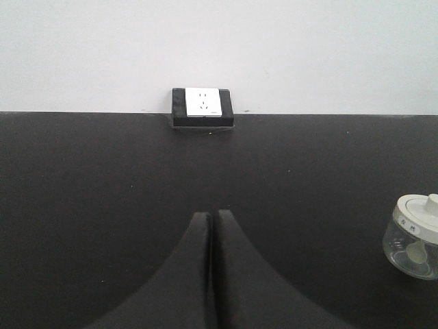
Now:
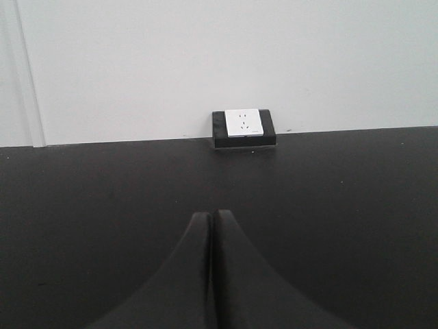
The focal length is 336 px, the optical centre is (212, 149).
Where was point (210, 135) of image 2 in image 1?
[169, 111]
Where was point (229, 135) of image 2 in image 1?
[188, 114]
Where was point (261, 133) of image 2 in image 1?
[220, 114]
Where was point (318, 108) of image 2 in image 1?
[276, 91]
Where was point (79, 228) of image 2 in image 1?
[32, 212]
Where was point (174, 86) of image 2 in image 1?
[134, 59]
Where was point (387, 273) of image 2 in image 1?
[321, 264]
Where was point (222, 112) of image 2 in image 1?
[183, 90]
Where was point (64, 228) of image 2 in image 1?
[15, 212]
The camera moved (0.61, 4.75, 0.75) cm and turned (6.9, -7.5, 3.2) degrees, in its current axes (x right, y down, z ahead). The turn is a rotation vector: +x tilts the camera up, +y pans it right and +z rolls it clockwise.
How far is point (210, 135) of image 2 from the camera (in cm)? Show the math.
Same point in image 1: (169, 111)
Lens distortion: small
Corrected for the turn = (169, 111) rotated by (-6.9, 7.5, -3.2) degrees = (212, 153)
Parallax in y = 153 − 135 = 18 px
Pixels from centre = 153 − 149 = 4 px
Depth = (focal length × move down − pixels from centre × move ahead) ÷ parallax = (336 × 4.75 − 4 × 0.75) ÷ 18 = (1596 − 3) ÷ 18 = 1593 ÷ 18 = 88.5 cm
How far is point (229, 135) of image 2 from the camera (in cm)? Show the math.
Same point in image 1: (188, 114)
Lens distortion: small
Corrected for the turn = (188, 114) rotated by (-6.9, 7.5, -3.2) degrees = (231, 155)
Parallax in y = 155 − 135 = 20 px
Pixels from centre = 155 − 149 = 6 px
Depth = (focal length × move down − pixels from centre × move ahead) ÷ parallax = (336 × 4.75 − 6 × 0.75) ÷ 20 = (1596 − 4.5) ÷ 20 = 1591.5 ÷ 20 = 79.6 cm
